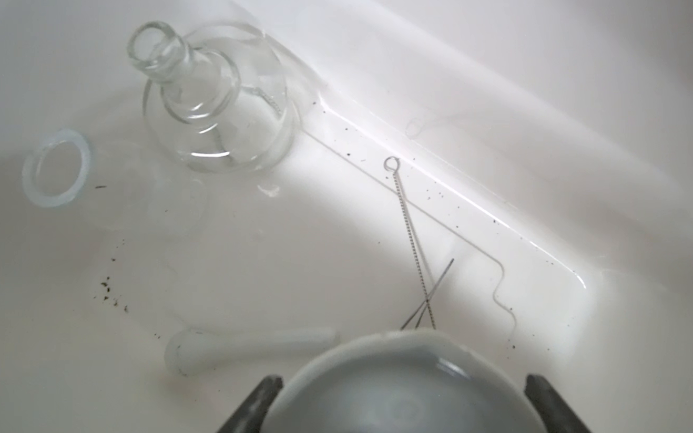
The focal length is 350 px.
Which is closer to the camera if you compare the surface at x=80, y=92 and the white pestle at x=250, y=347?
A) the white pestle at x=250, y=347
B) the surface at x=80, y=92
B

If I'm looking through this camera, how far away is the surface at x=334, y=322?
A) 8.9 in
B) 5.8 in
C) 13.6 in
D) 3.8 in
A

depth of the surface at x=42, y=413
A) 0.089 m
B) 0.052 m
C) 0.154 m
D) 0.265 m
D

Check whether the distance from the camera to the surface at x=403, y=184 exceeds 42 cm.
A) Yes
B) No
B

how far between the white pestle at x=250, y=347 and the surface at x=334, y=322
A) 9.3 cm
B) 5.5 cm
B

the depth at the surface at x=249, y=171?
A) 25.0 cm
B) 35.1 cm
A

